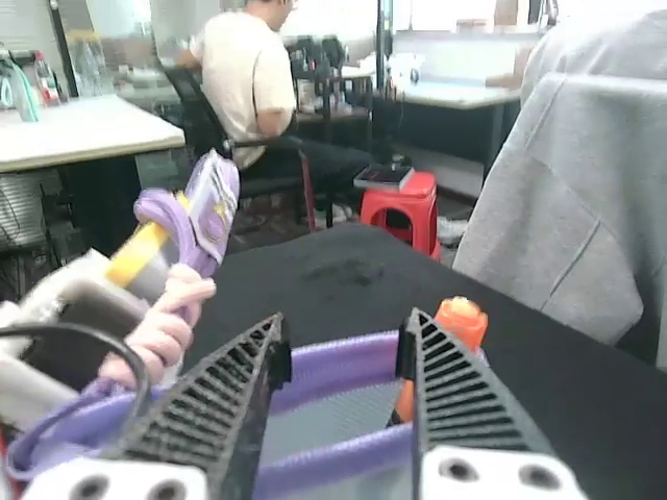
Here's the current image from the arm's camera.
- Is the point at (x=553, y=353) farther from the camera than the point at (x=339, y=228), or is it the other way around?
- The point at (x=339, y=228).
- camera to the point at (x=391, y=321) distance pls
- 49.5 cm.
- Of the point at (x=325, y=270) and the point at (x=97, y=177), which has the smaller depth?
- The point at (x=325, y=270).
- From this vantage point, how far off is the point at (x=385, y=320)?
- 49.7 cm.
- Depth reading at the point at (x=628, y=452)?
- 34.8 cm.
